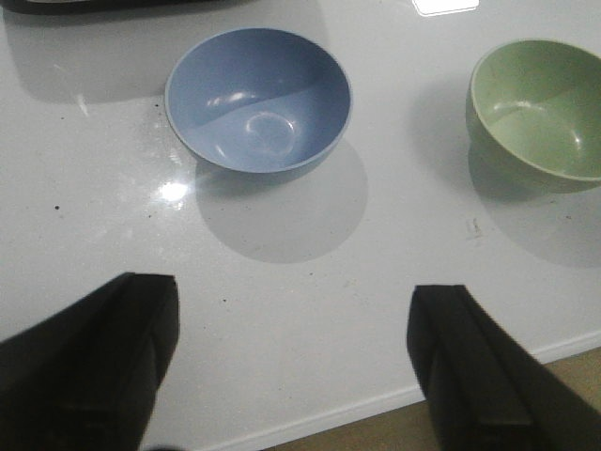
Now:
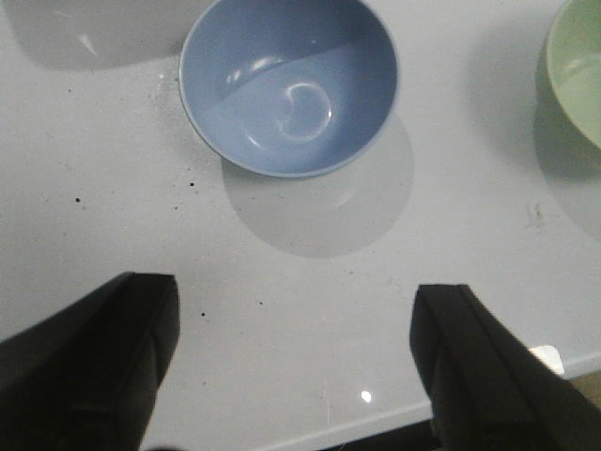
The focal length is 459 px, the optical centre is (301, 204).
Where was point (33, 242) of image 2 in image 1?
[8, 243]
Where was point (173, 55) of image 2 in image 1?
[158, 95]
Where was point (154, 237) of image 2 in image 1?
[126, 241]
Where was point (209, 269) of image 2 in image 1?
[177, 270]
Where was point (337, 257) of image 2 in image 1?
[298, 262]
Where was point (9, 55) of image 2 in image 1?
[11, 89]
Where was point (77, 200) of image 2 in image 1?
[56, 207]
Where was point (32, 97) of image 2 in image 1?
[26, 121]
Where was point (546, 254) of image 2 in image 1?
[487, 262]
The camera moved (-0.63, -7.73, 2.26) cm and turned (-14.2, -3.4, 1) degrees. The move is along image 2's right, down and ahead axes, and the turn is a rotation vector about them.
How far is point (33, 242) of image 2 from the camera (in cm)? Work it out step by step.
Same point in image 1: (8, 243)
Lens distortion: small
With the camera's turn undone = (8, 243) rotated by (14.2, 3.4, -1) degrees = (43, 134)
Disparity in y = 134 - 242 = -108 px
Pixels from centre = 134 - 204 = -70 px
Depth = (focal length * move down - pixels from centre * move ahead) / disparity = (459 * (-7.73) - (-70) * 2.26) / (-108) = (-3548.07 - (-158.2)) / (-108) = -3389.87 / (-108) = 31.4 cm
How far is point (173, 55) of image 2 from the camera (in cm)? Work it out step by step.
Same point in image 1: (158, 95)
Lens distortion: small
With the camera's turn undone = (158, 95) rotated by (14.2, 3.4, -1) degrees = (172, -30)
Disparity in y = -30 - 55 = -85 px
Pixels from centre = -30 - 204 = -234 px
Depth = (focal length * move down - pixels from centre * move ahead) / disparity = (459 * (-7.73) - (-234) * 2.26) / (-85) = (-3548.07 - (-528.84)) / (-85) = -3019.23 / (-85) = 35.5 cm
